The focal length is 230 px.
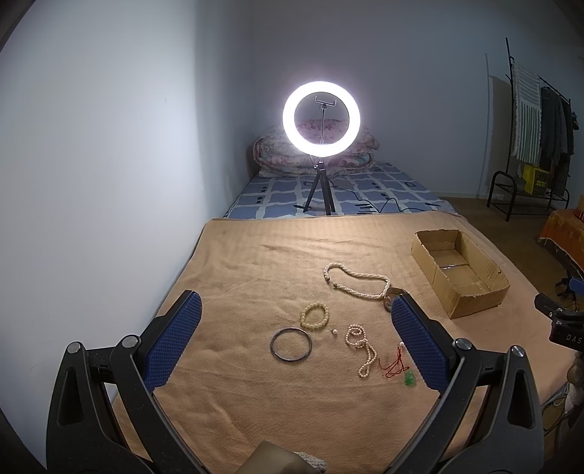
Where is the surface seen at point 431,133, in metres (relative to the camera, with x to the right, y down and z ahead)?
(1.212, -0.891, 1.583)

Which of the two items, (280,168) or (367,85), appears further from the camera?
(367,85)

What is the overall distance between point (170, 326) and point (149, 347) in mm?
15

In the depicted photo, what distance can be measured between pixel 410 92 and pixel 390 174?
83.9cm

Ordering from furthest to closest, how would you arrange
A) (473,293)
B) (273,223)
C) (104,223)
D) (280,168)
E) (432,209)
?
1. (280,168)
2. (432,209)
3. (273,223)
4. (473,293)
5. (104,223)

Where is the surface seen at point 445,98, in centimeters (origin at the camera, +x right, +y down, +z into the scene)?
(133.9, -119.7, 139.8)

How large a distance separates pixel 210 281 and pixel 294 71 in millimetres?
1621

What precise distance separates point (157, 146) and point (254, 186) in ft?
2.569

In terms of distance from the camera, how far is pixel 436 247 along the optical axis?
56.2 centimetres

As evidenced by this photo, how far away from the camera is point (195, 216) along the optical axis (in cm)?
67.1

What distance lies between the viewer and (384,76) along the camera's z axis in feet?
4.521

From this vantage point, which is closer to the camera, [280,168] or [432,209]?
[432,209]

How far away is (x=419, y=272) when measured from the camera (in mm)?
501

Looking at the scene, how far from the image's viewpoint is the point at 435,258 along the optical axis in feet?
1.751

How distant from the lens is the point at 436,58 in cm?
121.5

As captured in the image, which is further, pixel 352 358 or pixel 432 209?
pixel 432 209

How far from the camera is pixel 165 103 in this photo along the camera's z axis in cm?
44.7

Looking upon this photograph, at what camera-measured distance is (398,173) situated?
1.379 metres

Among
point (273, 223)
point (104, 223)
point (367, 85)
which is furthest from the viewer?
point (367, 85)

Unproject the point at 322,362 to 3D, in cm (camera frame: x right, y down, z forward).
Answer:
(5.0, 20.6, 33.4)

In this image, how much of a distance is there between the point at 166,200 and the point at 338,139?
56.9 cm

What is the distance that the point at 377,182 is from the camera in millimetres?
1196

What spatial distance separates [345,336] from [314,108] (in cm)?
157.9
